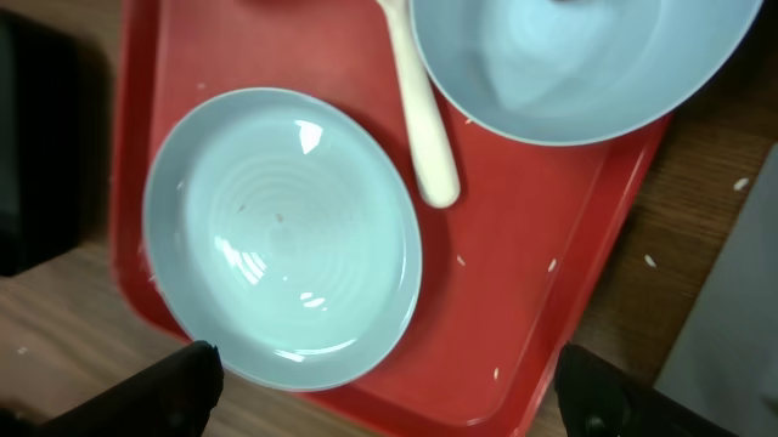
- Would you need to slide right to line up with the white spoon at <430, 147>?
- yep
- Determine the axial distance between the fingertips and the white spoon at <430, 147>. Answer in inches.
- approx. 5.1 inches
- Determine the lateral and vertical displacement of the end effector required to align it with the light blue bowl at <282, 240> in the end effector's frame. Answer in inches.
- 2.6 inches to the left and 1.8 inches down
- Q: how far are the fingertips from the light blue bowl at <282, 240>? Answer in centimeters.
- approx. 17.0 centimeters
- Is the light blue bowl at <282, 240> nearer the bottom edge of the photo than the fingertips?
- nope
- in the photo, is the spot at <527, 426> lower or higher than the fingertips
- lower
